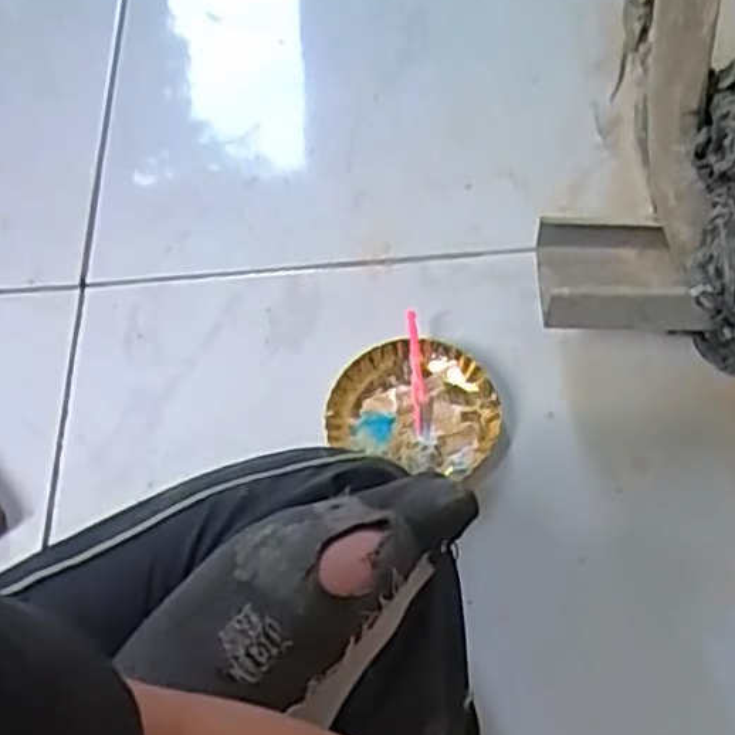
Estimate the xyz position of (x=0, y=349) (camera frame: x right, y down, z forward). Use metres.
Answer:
(-0.281, -0.013, 0.710)

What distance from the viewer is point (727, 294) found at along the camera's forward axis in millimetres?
516

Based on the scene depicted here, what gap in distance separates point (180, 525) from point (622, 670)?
0.292 metres

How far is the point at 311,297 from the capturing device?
689 mm

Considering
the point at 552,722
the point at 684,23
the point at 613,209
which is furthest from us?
the point at 613,209

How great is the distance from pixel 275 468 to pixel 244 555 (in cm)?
7.4

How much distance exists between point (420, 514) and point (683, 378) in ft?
1.027

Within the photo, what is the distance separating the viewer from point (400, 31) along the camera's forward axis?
79.8cm

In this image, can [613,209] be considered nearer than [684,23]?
No

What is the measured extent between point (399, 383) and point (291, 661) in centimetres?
30.3

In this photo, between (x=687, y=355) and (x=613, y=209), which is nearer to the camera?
(x=687, y=355)

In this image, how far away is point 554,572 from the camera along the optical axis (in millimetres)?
569

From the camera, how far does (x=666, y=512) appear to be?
0.579 meters

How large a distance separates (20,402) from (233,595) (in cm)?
36.1

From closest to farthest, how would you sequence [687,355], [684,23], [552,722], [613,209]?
[684,23] < [552,722] < [687,355] < [613,209]

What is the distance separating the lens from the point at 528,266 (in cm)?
67.5

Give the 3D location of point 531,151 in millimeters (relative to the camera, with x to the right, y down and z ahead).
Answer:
(130, -172, 712)

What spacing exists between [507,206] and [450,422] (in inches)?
7.37

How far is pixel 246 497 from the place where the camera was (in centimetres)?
46.3

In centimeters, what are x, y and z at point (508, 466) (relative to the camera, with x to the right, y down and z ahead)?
(9.5, 6.6, 60.2)

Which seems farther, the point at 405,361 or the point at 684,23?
the point at 405,361

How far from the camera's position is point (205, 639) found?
38.9 cm

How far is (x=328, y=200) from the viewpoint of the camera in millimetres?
720
